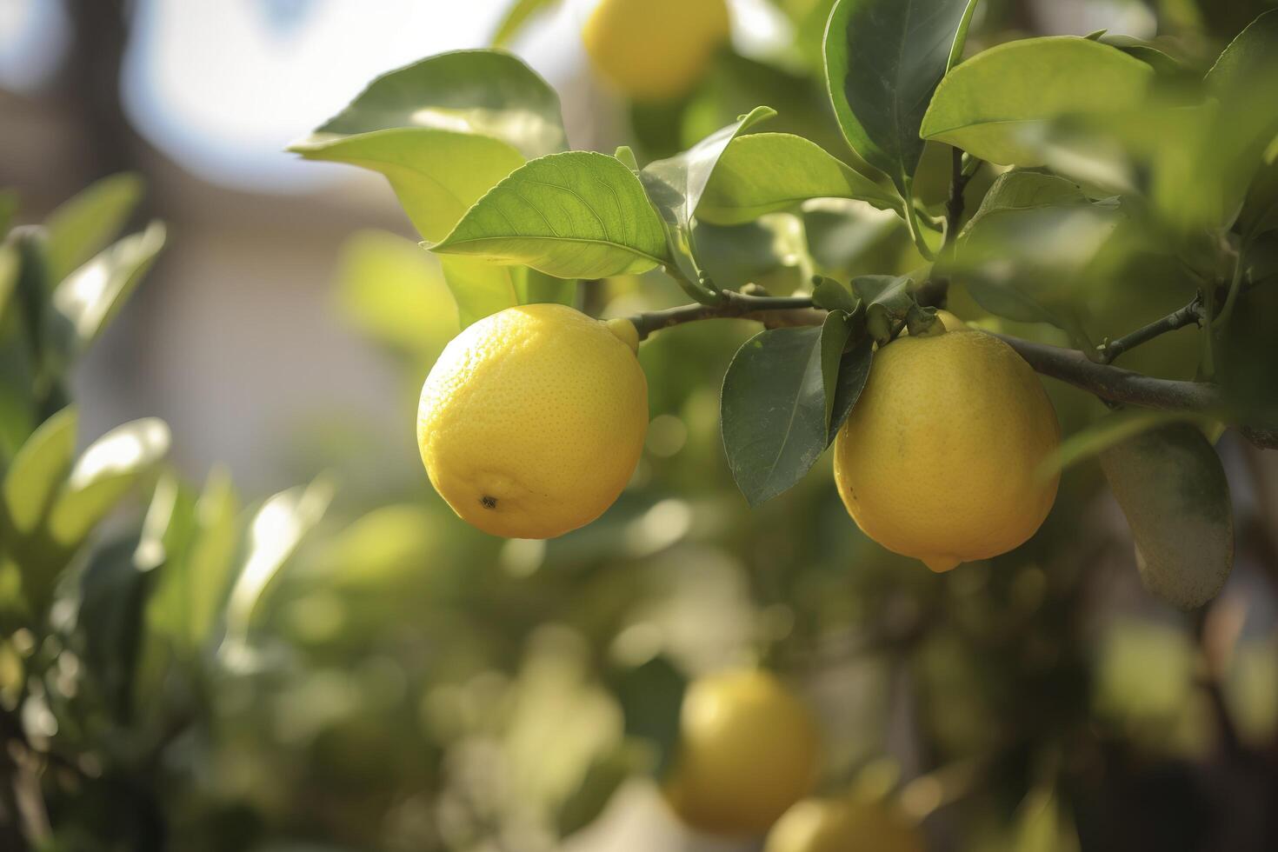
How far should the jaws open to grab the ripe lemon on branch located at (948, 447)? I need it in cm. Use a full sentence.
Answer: The ripe lemon on branch located at (948, 447) has a width of 6.8 centimeters.
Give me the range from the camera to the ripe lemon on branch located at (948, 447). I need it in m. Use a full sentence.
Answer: The range from the camera to the ripe lemon on branch located at (948, 447) is 0.375 meters.
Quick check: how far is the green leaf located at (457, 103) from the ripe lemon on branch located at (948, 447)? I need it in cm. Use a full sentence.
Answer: The distance from the green leaf located at (457, 103) to the ripe lemon on branch located at (948, 447) is 20.3 centimeters.
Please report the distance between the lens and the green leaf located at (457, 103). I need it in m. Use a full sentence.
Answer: The green leaf located at (457, 103) has a depth from the camera of 0.454 meters.
